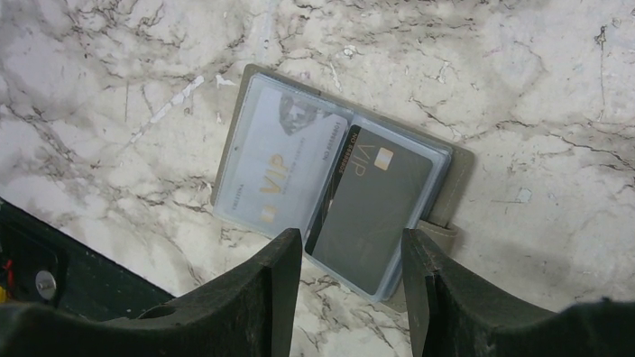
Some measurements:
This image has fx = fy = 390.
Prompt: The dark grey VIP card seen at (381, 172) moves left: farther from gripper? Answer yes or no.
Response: No.

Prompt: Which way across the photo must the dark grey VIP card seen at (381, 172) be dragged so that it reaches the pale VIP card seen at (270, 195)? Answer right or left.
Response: Left.

